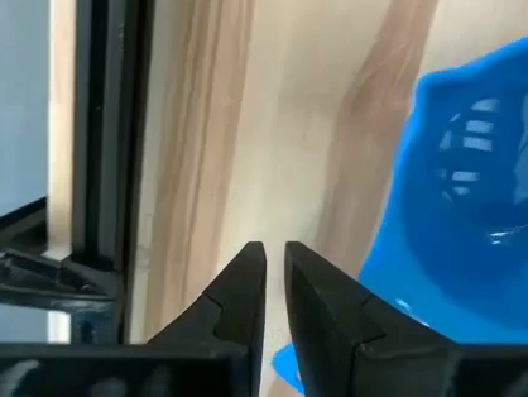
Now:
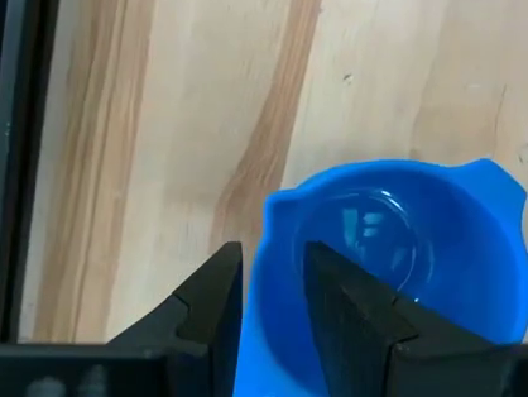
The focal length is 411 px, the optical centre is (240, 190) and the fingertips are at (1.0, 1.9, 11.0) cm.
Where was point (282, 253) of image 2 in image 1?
[429, 153]
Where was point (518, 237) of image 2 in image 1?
out of view
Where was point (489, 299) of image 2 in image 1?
out of view
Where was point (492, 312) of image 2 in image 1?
out of view
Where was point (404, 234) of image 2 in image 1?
out of view
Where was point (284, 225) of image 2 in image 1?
[439, 113]
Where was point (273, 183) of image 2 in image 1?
[407, 80]
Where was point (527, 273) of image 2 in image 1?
out of view
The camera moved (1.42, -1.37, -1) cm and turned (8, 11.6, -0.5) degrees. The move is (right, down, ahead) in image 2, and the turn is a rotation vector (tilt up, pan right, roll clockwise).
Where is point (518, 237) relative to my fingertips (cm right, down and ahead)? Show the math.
In image 1: out of view, so can't triangulate
Depth by eye ≈ 10.8 cm
Right of the camera = (x - centre x) × depth / focal length = (518 - 240) × 10.8 / 411 = 7.3 cm
Down from the camera = (y - centre y) × depth / focal length = (237 - 190) × 10.8 / 411 = 1.2 cm
From the fingertips = (right, down, depth) - fingertips = (7.3, 1.2, 10.8) - (1.0, 1.9, 11.0) = (6.3, -0.7, -0.2) cm
Between the fingers? no
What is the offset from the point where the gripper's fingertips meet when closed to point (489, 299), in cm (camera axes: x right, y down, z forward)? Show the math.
In image 1: out of view, so can't triangulate
Depth by eye ≈ 11.9 cm
Right of the camera = (x - centre x) × depth / focal length = (489 - 240) × 11.9 / 411 = 7.2 cm
Down from the camera = (y - centre y) × depth / focal length = (299 - 190) × 11.9 / 411 = 3.2 cm
From the fingertips = (right, down, depth) - fingertips = (7.2, 3.2, 11.9) - (1.0, 1.9, 11.0) = (6.2, 1.3, 0.9) cm
Between the fingers? no
